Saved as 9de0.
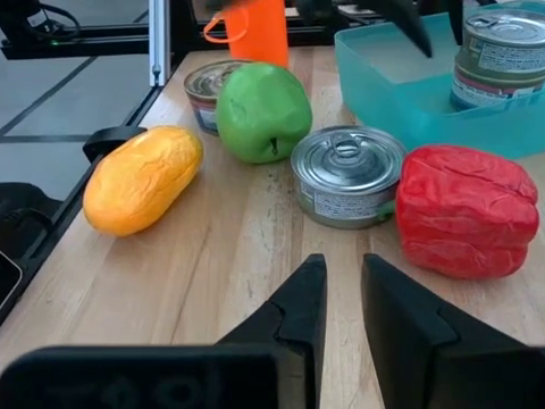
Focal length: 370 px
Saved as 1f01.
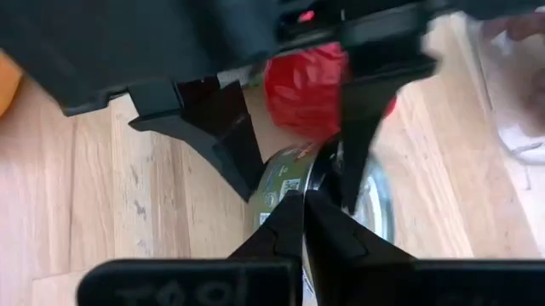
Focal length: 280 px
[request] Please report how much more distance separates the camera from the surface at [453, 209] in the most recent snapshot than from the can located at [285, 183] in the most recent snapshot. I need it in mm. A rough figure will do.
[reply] 73
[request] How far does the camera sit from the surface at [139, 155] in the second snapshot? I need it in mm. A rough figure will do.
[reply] 183
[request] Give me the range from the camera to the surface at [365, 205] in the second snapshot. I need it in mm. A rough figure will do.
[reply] 121
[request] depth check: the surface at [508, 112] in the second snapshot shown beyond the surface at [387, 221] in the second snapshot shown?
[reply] yep
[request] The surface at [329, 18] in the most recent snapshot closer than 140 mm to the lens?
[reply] yep
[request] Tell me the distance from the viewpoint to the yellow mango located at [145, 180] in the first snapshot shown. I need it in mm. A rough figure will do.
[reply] 260
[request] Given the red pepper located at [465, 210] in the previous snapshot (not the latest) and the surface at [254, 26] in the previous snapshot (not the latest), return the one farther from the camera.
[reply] surface at [254, 26] in the previous snapshot (not the latest)
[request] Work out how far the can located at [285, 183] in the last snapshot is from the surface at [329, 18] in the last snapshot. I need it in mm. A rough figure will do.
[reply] 64
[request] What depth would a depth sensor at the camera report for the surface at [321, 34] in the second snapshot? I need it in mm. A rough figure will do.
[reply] 81
